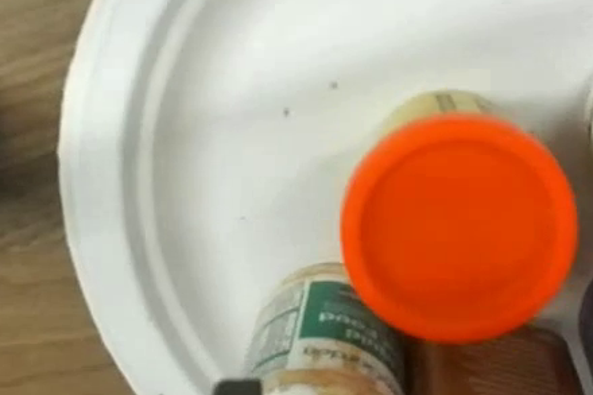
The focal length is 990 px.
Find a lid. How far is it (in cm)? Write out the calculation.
Position in the image: (456, 217)
Edge pixels: (341, 228), (577, 228)
Span in the image = 577 − 341 = 236 px
Actual span ≈ 5.0 cm
Depth = focal length × actual span / span in the image = 990 × 5.0 / 236 = 21.0 cm
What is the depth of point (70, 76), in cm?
23.7
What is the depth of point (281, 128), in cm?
25.8
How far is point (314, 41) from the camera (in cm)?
24.8
